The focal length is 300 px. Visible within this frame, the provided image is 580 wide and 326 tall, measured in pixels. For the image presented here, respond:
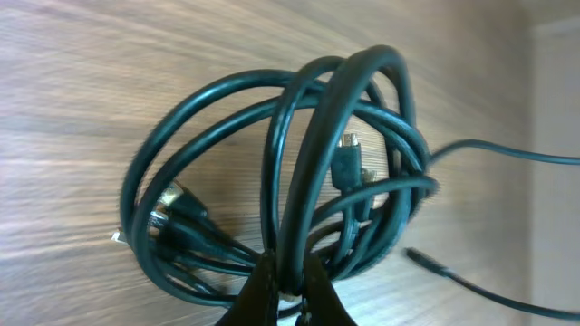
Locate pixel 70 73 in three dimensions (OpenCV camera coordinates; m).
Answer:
(-0.099, -0.041, 0.131)

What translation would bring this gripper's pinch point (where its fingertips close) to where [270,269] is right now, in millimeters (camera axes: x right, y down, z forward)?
(-5, -5, -15)

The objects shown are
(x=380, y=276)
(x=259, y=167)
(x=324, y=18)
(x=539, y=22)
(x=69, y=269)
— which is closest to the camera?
(x=69, y=269)

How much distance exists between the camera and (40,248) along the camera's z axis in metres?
0.125

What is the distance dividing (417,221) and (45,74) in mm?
339

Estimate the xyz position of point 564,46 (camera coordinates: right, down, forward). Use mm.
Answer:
(595, -255, 633)

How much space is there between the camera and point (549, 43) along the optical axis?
65.1 centimetres

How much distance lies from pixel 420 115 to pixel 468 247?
0.231 m

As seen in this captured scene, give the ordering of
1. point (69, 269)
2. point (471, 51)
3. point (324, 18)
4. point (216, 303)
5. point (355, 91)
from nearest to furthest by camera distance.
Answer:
point (355, 91) < point (69, 269) < point (216, 303) < point (324, 18) < point (471, 51)

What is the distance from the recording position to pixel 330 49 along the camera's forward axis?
238 mm

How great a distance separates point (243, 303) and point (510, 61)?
27.08 inches

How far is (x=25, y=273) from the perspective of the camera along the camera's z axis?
0.400ft

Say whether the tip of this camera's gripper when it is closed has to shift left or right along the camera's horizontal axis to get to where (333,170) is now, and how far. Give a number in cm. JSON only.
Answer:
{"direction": "right", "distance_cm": 2.1}

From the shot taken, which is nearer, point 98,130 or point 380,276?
point 98,130

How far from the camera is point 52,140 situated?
12.7 centimetres

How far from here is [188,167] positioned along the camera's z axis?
0.165m

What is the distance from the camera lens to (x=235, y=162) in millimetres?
184

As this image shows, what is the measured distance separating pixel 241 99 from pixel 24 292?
14.0cm

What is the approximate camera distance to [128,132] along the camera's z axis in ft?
0.479

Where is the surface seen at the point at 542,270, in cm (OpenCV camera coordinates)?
(55.8, 23.6, 64.4)

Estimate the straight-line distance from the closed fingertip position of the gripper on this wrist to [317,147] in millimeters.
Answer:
44

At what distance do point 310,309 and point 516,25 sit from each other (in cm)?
73.7

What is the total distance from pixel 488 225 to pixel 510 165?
0.510 ft

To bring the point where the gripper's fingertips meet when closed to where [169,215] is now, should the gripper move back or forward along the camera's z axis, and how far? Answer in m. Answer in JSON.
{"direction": "forward", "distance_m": 0.054}

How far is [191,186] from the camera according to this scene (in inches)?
6.56

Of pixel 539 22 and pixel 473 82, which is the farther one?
pixel 539 22

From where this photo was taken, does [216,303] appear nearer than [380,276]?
Yes
